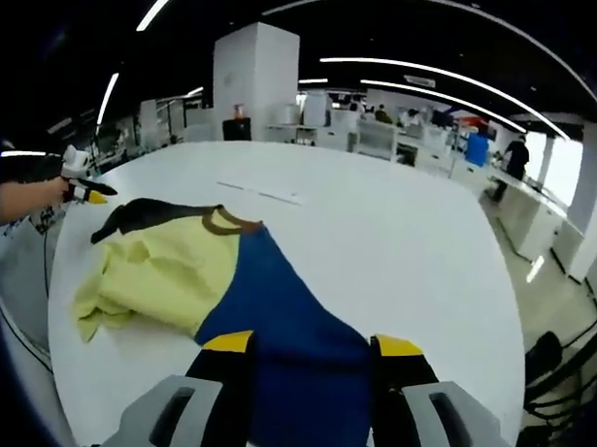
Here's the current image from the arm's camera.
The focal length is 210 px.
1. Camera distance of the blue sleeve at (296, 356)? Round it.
6 inches
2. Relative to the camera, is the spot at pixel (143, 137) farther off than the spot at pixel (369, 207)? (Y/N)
Y
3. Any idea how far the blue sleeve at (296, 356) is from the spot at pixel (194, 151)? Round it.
49 inches
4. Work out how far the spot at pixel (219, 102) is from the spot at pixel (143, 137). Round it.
126 inches
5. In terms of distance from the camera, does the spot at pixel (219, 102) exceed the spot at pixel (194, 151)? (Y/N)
Y
